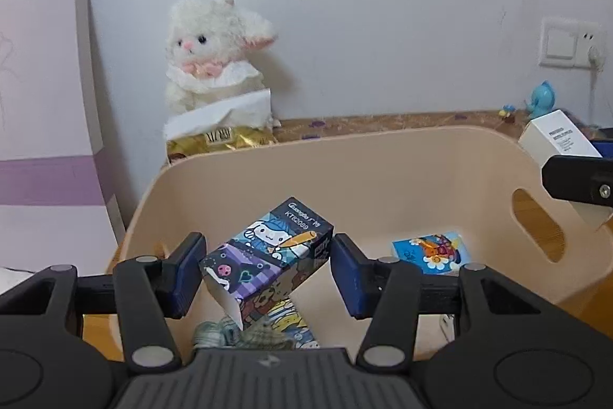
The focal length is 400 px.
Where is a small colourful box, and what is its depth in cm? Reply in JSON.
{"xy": [255, 270], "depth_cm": 13.3}
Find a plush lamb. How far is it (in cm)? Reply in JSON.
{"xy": [211, 35], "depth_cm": 50.5}
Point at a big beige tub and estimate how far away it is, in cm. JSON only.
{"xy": [387, 187], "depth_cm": 34.0}
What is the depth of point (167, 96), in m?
0.528
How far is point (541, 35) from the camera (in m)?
0.569
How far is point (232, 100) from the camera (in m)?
0.474
